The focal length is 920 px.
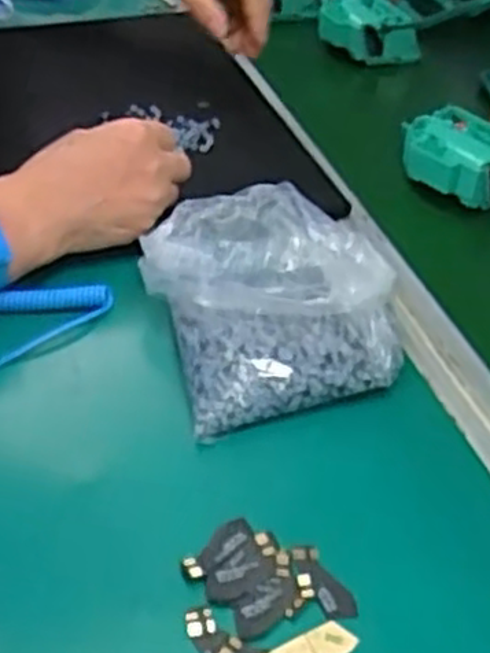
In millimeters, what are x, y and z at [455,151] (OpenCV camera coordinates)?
(142, -118, 616)

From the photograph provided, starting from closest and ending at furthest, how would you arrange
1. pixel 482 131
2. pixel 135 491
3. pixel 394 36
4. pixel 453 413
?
pixel 453 413 < pixel 135 491 < pixel 482 131 < pixel 394 36

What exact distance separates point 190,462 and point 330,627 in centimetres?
16.3

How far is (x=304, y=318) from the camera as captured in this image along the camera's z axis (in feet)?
1.55

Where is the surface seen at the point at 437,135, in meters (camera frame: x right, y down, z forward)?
(0.134, -0.134, 0.636)

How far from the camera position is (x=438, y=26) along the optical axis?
0.94 meters

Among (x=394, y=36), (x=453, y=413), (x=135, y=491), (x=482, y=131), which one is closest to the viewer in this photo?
(x=453, y=413)

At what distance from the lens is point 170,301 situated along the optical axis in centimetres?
49.1

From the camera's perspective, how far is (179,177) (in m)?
0.56

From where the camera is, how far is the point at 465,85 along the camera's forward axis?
0.82 m

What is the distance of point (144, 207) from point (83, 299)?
65mm

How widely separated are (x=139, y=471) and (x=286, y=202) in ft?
0.57

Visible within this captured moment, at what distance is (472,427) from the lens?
18.12 inches

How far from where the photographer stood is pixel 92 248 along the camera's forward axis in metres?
0.53

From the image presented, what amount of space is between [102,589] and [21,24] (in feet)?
1.82

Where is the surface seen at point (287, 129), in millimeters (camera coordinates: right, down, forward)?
(32, -148, 682)

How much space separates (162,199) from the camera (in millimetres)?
531

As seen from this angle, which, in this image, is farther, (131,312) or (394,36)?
(394,36)

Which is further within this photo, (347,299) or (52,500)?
(52,500)

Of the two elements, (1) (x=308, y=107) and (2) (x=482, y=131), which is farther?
(1) (x=308, y=107)

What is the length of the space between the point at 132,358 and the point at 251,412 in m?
0.10

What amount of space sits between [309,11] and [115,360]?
0.52 metres

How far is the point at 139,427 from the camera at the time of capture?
1.681 ft
